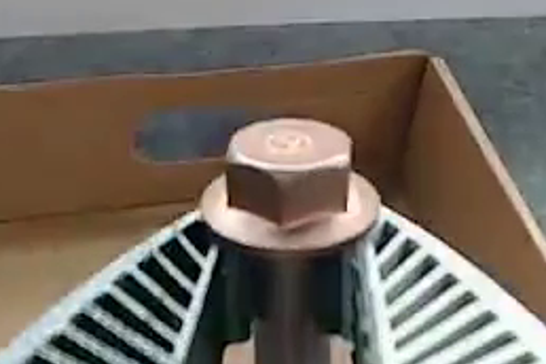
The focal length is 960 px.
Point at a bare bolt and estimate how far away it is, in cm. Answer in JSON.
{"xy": [286, 172], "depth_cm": 10.9}
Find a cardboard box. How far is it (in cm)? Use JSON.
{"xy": [39, 187], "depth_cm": 34.2}
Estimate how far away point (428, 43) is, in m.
0.471
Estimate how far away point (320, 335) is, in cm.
11.6
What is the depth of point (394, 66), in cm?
36.0
